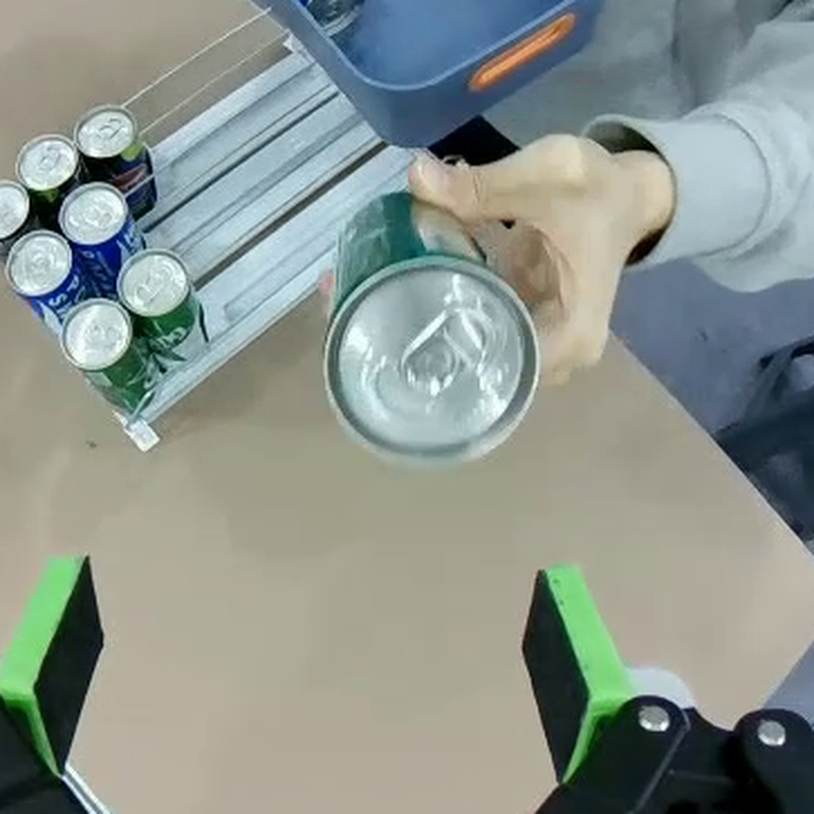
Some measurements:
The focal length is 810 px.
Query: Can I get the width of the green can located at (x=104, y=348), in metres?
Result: 0.045 metres.
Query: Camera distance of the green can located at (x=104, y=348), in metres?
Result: 0.547 metres.
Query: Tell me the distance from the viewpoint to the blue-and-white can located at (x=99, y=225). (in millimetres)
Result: 574 millimetres.
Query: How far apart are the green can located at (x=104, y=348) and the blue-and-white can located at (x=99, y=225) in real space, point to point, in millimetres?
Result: 95 millimetres.
